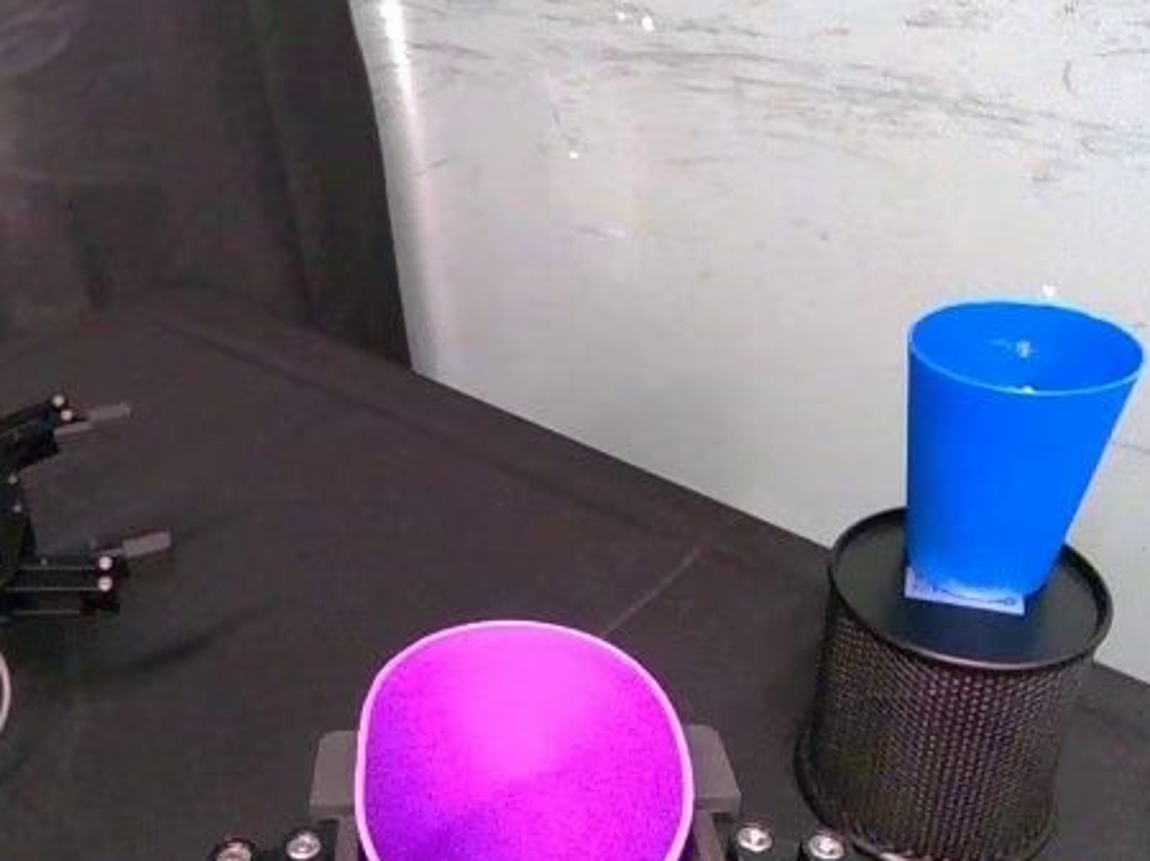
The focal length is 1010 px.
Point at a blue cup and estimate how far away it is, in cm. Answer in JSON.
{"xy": [1023, 443], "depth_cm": 28.0}
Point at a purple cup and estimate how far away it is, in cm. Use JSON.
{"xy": [525, 765], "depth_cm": 17.1}
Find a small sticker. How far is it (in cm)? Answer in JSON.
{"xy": [1005, 604], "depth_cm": 31.9}
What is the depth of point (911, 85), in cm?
62.8
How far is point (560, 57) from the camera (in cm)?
83.9
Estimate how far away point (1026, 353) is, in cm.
32.2
